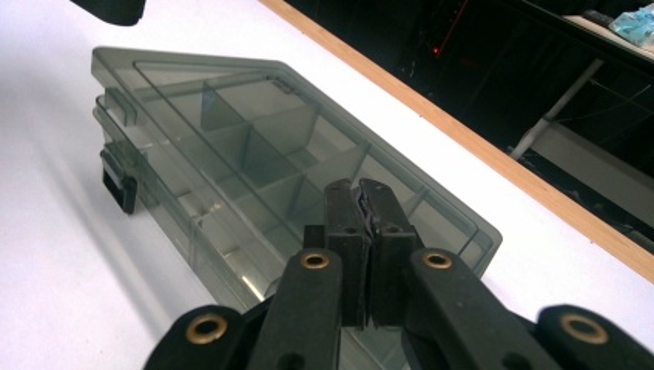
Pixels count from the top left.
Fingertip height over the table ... 3.4 inches
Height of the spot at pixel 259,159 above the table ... 1.0 inches
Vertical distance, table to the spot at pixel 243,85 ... 1.5 inches
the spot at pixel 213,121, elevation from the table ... 0.9 inches
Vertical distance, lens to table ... 6.4 inches
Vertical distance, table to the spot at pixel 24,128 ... 0.0 inches
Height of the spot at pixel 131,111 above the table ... 1.9 inches
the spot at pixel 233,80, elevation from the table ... 1.6 inches
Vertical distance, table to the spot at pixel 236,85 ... 1.5 inches
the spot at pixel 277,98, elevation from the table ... 1.2 inches
